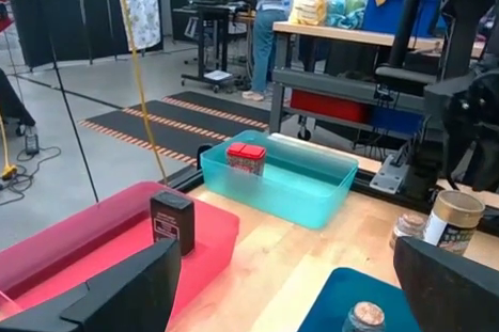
Of the dark box near x=173, y=214 and the cork lid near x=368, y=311, the object located closer to the end-effector's fingertips is the cork lid.
The way the pink tray near x=28, y=273 must go, vertically in the frame, to land at the dark box near x=173, y=214 is up.
To align with the gripper, the pink tray near x=28, y=273 must be shifted in the image frame to the right.
